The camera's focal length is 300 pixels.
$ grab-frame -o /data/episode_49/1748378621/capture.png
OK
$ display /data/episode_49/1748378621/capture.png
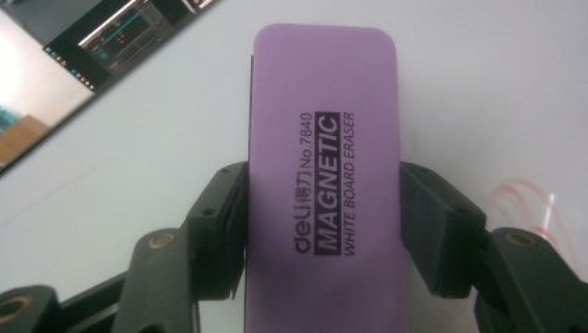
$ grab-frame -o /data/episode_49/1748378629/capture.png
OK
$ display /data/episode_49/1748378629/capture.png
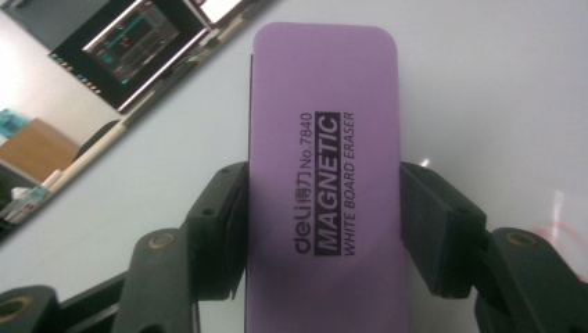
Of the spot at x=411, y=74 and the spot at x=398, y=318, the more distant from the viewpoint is the spot at x=411, y=74.
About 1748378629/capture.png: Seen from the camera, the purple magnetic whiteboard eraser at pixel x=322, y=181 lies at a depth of 87 mm.
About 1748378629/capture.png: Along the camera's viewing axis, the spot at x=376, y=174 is 88 mm out.
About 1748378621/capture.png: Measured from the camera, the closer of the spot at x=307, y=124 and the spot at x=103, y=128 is the spot at x=307, y=124.
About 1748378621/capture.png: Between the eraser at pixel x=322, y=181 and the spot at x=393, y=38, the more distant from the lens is the spot at x=393, y=38.
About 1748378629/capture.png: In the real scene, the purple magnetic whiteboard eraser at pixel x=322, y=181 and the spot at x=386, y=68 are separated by 40 mm, point to point.
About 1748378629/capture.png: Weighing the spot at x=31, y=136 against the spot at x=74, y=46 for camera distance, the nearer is the spot at x=74, y=46.
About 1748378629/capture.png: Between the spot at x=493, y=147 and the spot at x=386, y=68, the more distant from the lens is the spot at x=493, y=147.
